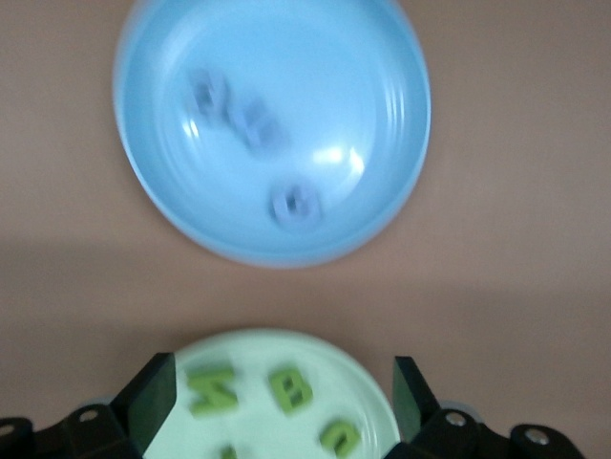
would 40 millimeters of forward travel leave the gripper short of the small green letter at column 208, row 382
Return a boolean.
true
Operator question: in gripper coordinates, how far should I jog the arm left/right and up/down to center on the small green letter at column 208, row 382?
54 millimeters left / 40 millimeters down
